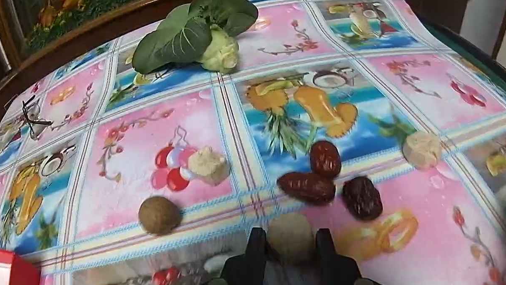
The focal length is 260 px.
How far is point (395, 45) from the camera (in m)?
0.280
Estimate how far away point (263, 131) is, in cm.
17.8
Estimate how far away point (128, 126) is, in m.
0.192
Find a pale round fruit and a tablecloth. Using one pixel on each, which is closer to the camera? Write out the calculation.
Pale round fruit: pixel (291, 239), depth ≈ 11.5 cm
Tablecloth: pixel (419, 87), depth ≈ 21.8 cm
Comparison: 11.5 < 21.8
Closer to the camera: pale round fruit
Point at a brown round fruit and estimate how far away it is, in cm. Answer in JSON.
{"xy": [158, 215], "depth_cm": 11.9}
